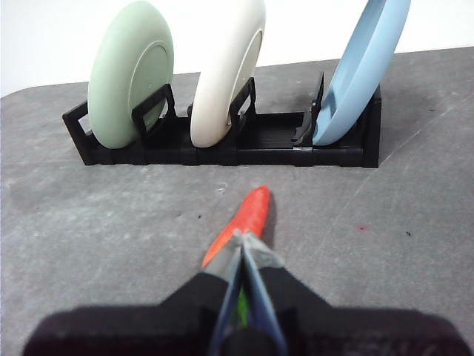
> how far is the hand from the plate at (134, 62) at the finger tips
Approximately 32.4 centimetres.
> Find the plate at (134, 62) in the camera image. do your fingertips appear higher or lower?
Lower.
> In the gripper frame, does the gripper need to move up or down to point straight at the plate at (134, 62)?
Up.
